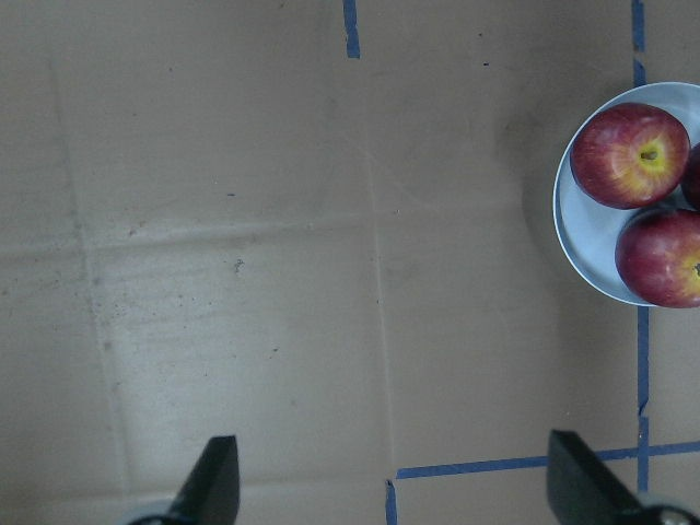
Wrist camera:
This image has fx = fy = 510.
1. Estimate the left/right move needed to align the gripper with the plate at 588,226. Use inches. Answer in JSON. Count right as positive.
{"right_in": 7.4}
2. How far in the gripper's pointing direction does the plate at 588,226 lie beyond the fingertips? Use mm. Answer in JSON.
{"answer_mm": 277}
